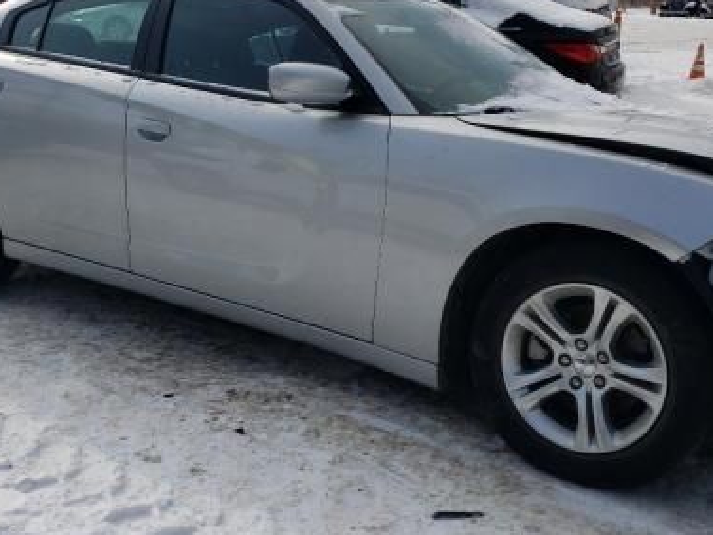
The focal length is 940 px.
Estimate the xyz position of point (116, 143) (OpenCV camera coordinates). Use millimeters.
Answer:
(-941, -490, 3725)

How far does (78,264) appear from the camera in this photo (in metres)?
4.03

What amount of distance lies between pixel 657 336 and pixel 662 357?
0.06 metres

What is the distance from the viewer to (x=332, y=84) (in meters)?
3.11

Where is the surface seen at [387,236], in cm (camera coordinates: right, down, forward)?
(10, -10, 306)

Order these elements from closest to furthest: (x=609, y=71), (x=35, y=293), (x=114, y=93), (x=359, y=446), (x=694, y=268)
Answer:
1. (x=694, y=268)
2. (x=359, y=446)
3. (x=114, y=93)
4. (x=35, y=293)
5. (x=609, y=71)

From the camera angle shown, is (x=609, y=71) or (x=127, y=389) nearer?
(x=127, y=389)

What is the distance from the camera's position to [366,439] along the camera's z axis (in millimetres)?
3161

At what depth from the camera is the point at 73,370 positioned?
12.0 ft

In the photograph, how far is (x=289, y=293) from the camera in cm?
333

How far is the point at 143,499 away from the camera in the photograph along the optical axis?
2.76 meters

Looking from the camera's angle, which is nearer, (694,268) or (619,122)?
(694,268)

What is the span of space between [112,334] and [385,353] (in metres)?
1.43

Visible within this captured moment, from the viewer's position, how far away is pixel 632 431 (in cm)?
275

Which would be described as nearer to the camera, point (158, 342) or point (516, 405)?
point (516, 405)

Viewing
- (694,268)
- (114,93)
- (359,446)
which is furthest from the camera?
(114,93)

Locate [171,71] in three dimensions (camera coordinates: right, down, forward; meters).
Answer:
(-0.72, -0.77, 3.70)

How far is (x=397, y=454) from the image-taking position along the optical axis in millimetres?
3069

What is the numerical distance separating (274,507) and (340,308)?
75cm

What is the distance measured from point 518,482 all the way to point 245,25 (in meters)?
1.98

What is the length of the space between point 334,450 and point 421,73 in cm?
137

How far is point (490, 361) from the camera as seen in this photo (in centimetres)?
296

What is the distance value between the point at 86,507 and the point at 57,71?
206 centimetres
